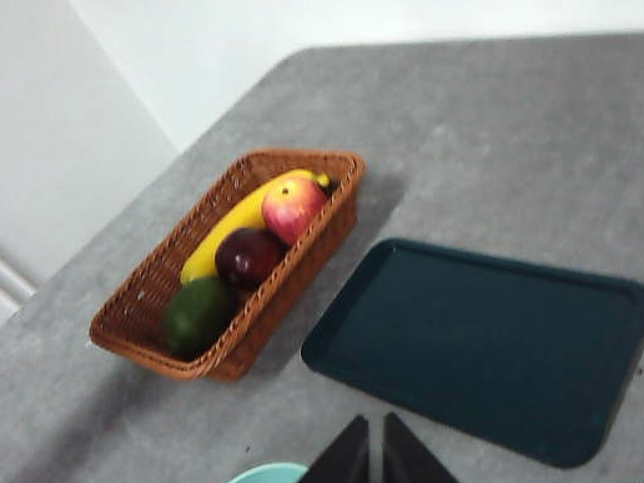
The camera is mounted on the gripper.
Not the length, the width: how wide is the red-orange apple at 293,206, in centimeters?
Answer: approximately 6.7 cm
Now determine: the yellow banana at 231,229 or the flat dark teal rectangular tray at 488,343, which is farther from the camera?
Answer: the yellow banana
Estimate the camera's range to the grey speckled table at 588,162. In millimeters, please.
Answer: approximately 547 mm
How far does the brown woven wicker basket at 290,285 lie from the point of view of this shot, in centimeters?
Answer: approximately 54.2 cm
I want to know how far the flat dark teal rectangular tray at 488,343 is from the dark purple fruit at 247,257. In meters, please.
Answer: approximately 0.247 m
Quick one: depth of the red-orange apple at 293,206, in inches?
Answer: approximately 22.2 in
